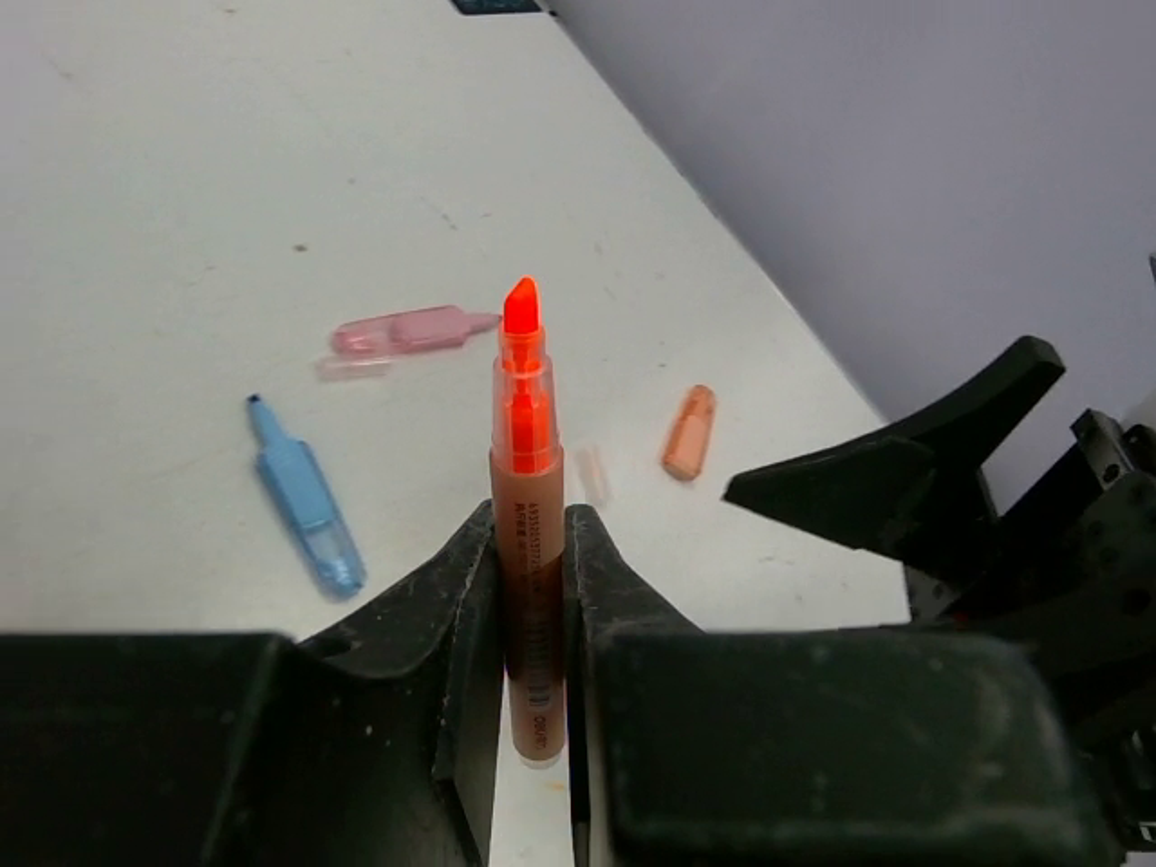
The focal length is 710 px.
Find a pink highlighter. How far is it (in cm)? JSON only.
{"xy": [367, 344], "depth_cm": 41.9}
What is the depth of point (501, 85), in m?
0.60
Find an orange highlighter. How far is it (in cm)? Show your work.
Location: (528, 450)
Opposite edges: (496, 522), (563, 521)
Apparent size = √((563 − 496)² + (522 − 521)²) = 67 px
Actual size ≈ 1.0 cm
Depth = focal length × actual size ÷ apparent size = 710 × 1.0 ÷ 67 = 10.6 cm
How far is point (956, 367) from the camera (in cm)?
64.3
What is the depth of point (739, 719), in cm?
3.2
